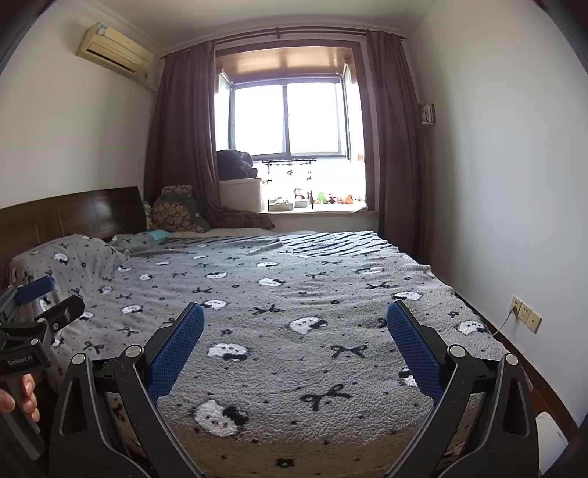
I'd like the distance from the camera to the surface at (380, 98).
1) 29.0 inches
2) 61.5 inches
Answer: 2
Compute the depth of the surface at (428, 72) in camera coordinates.
1) 49.9 inches
2) 34.0 inches
Answer: 1
Tell me the distance between the camera and the surface at (320, 400).
1) 7.2 inches
2) 12.4 inches
3) 21.2 inches
4) 36.4 inches
Answer: 2
Next: the surface at (120, 266) or the surface at (335, 91), which is closer to the camera?
1) the surface at (335, 91)
2) the surface at (120, 266)
Answer: 2
Find the distance between the surface at (278, 302) and the camera.
1) 50.1 inches
2) 26.5 inches
Answer: 2
What's the range from the camera to the surface at (342, 254)?
1) 25.9 inches
2) 15.8 inches
3) 42.6 inches
Answer: 3
